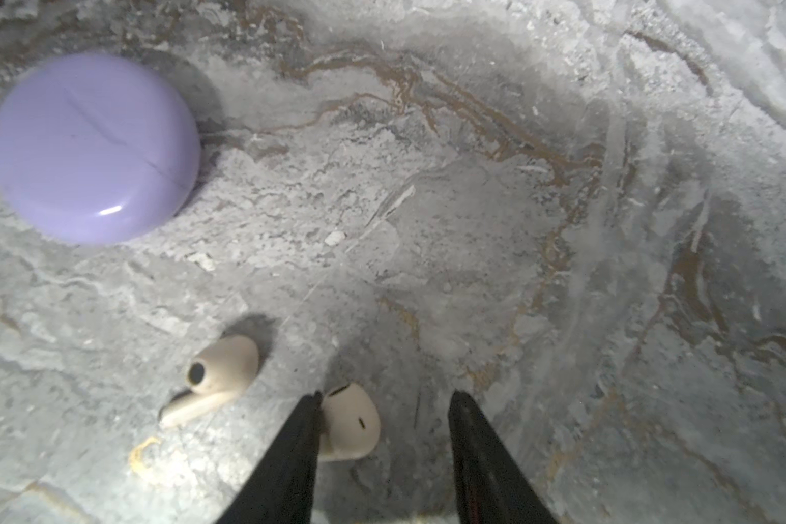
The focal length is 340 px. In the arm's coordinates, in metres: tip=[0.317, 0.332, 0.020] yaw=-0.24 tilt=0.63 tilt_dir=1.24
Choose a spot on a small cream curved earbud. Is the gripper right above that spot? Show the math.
Small cream curved earbud: pixel (351, 420)
Where the gripper would land: (380, 401)
Gap right in the image ≈ -0.009 m
Gap up in the image ≈ -0.002 m
Image right, in the arm's axes = (cos(yaw), sin(yaw)) = (cos(-0.24), sin(-0.24)) = (0.971, -0.238)
Image up, in the arm's axes = (-sin(yaw), cos(yaw)) = (0.238, 0.971)
Move = gap right * image right + gap up * image up = -0.009 * (0.971, -0.238) + (-0.002) * (0.238, 0.971) = (-0.009, 0.000) m
Goal = tip + move = (0.317, 0.332) + (-0.009, 0.000) = (0.308, 0.332) m
Distance to move = sqrt((-0.009)^2 + 0.000^2) = 0.009 m
Lined up (within 0.02 m)? 0.009 < 0.02, so yes
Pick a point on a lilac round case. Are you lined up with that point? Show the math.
Lilac round case: pixel (93, 138)
Where the gripper would land: (380, 401)
Gap right in the image ≈ -0.077 m
Gap up in the image ≈ 0.069 m
Image right, in the arm's axes = (cos(yaw), sin(yaw)) = (cos(-0.24), sin(-0.24)) = (0.971, -0.238)
Image up, in the arm's axes = (-sin(yaw), cos(yaw)) = (0.238, 0.971)
Move = gap right * image right + gap up * image up = -0.077 * (0.971, -0.238) + 0.069 * (0.238, 0.971) = (-0.058, 0.085) m
Goal = tip + move = (0.317, 0.332) + (-0.058, 0.085) = (0.259, 0.417) m
Distance to move = sqrt((-0.058)^2 + 0.085^2) = 0.103 m
Lined up (within 0.02 m)? 0.103 >= 0.02, so no
